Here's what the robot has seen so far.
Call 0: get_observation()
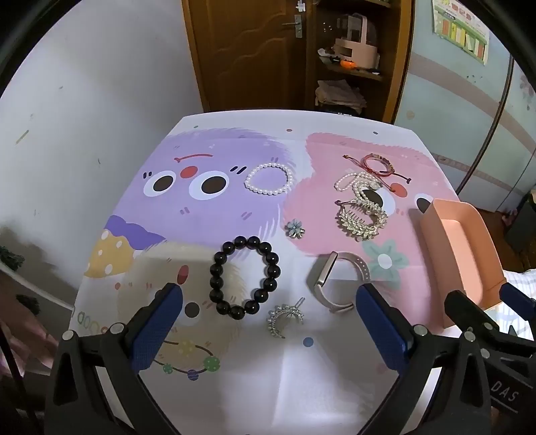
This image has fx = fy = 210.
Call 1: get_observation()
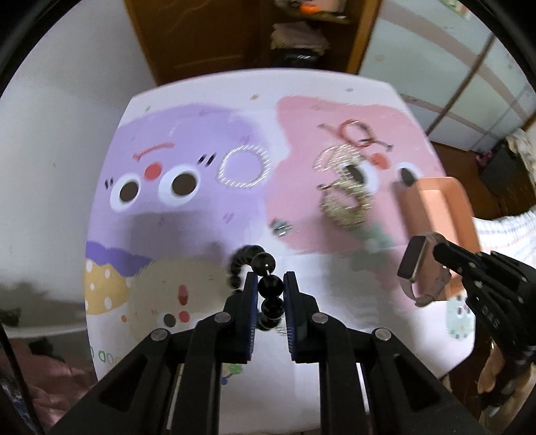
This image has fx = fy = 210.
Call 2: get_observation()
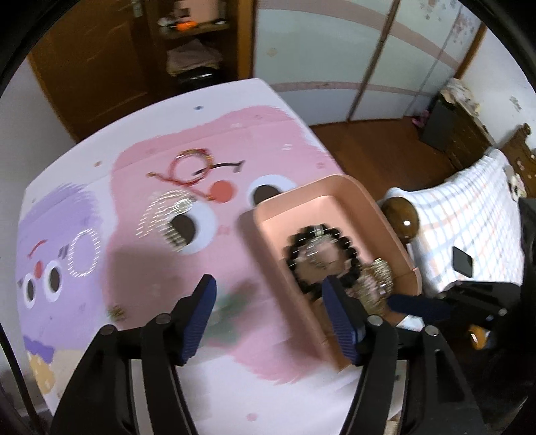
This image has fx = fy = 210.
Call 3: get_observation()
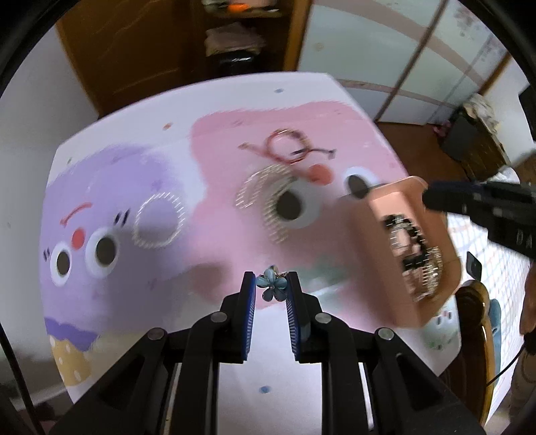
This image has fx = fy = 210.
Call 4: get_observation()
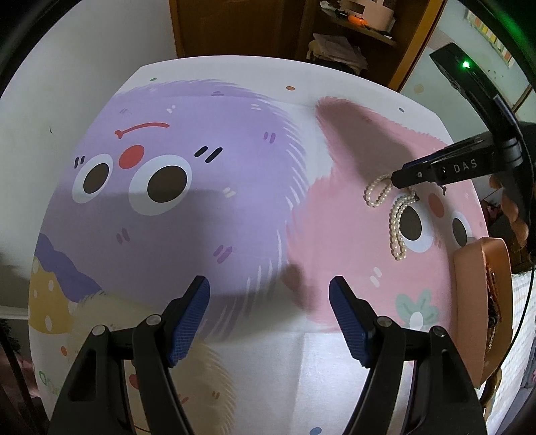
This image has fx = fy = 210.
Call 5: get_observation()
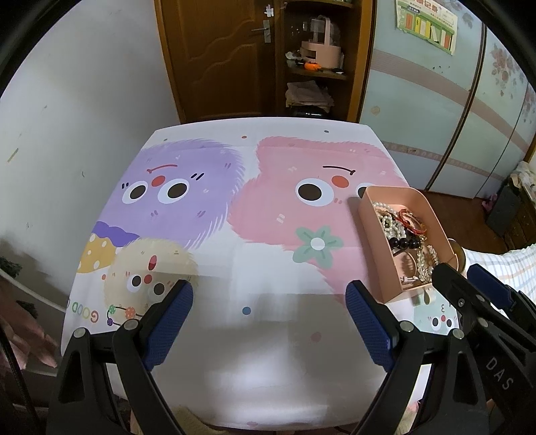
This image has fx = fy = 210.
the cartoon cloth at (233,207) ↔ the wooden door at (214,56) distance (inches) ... 59.6
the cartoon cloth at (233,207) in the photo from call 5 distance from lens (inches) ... 13.2
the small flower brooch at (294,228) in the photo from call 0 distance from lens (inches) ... 10.0
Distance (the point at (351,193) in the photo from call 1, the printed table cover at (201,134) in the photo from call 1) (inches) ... 9.9
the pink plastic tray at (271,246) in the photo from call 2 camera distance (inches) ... 7.3
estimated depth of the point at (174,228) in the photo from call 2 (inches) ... 9.1
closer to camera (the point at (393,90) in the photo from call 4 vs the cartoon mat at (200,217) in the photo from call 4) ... cartoon mat at (200,217) in the photo from call 4
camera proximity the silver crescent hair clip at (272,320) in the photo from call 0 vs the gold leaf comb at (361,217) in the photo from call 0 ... silver crescent hair clip
